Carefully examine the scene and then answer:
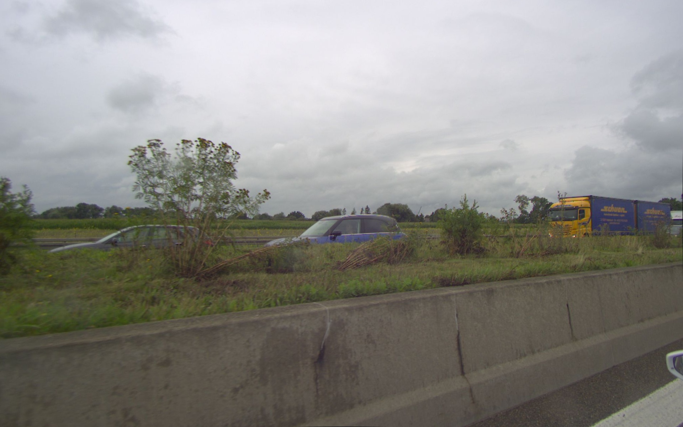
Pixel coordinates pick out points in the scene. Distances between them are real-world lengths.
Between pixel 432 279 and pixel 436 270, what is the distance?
1.94 ft

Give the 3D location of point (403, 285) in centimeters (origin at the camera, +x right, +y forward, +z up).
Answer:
(47, 280, -53)

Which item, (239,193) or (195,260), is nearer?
(195,260)

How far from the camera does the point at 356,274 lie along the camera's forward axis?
3224mm

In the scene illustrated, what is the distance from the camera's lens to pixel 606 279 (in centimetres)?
403

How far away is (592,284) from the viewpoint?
381cm

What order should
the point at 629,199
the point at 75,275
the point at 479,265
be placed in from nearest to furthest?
the point at 75,275 < the point at 479,265 < the point at 629,199

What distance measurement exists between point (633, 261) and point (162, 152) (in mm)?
6356

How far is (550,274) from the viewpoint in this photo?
3.65 m

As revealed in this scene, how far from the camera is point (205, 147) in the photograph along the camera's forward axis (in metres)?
3.71

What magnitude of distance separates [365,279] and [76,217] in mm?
84281

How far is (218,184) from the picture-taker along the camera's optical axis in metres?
3.63

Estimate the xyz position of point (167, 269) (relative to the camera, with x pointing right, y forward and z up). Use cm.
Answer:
(-171, 338, -50)

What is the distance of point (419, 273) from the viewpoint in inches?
134

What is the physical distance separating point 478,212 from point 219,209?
3774 millimetres

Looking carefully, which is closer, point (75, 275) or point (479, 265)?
point (75, 275)

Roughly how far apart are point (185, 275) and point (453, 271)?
8.44 feet

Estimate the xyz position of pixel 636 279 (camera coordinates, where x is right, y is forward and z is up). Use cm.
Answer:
(366, 440, -77)

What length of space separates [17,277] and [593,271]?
18.7 ft

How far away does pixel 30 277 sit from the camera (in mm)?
3141

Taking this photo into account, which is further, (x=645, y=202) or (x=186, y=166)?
(x=645, y=202)

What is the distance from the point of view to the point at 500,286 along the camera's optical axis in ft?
10.0

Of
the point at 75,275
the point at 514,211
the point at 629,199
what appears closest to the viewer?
the point at 75,275
